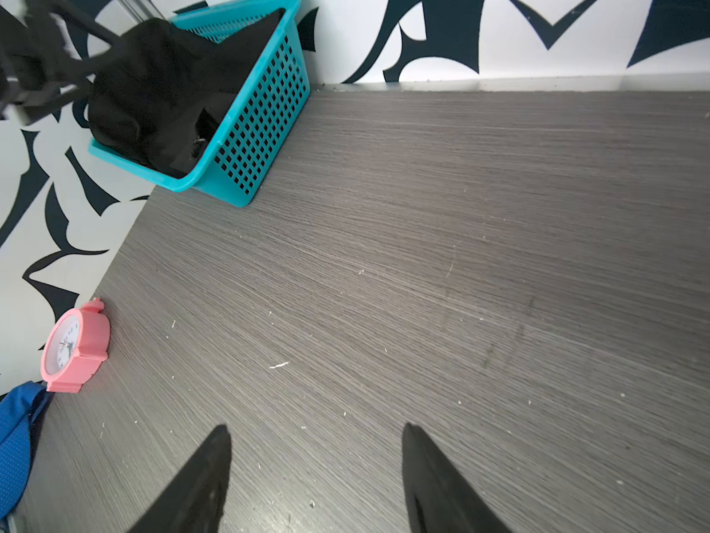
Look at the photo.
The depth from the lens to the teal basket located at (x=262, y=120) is 36.0cm.
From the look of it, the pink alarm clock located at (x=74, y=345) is 39.5cm from the camera.
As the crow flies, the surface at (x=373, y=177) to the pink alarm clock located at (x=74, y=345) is 48.5cm.
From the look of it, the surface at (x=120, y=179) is 53.1cm from the camera.
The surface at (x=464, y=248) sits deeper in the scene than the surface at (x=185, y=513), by 22.0cm.
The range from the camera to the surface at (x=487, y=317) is 25.2cm.
